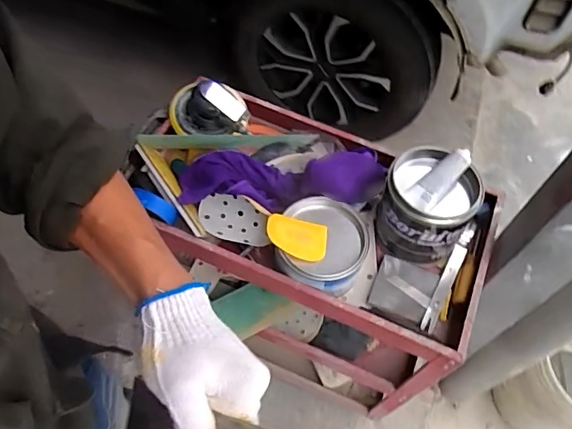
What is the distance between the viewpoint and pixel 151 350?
1.090 feet

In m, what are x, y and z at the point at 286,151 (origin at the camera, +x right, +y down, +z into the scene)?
(0.000, -0.114, 0.886)

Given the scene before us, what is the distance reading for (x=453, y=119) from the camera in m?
2.04

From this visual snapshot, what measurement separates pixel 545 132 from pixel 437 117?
0.44m

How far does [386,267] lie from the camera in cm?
85.6

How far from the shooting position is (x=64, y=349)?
52.6cm

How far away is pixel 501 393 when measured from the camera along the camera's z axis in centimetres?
133.9

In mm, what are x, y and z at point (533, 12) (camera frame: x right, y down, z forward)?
(661, -540, 1281)

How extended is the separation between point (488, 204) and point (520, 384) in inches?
22.01

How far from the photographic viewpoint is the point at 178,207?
2.682ft

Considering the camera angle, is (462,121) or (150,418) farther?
(462,121)

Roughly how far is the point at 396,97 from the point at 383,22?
278 millimetres

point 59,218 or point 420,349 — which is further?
point 420,349

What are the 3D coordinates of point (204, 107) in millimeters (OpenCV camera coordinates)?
(-147, -192, 879)

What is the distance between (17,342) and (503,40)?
4.702ft

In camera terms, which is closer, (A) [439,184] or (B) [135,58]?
(A) [439,184]

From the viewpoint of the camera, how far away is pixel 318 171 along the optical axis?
0.88 m

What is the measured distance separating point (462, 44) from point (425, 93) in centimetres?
19.8

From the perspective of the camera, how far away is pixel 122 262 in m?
0.37

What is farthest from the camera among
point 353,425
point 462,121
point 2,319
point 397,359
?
point 462,121

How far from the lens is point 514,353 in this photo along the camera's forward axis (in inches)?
40.26

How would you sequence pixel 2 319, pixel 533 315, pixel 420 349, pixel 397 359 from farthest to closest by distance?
pixel 397 359, pixel 533 315, pixel 420 349, pixel 2 319

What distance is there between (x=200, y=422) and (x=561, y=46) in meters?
1.50
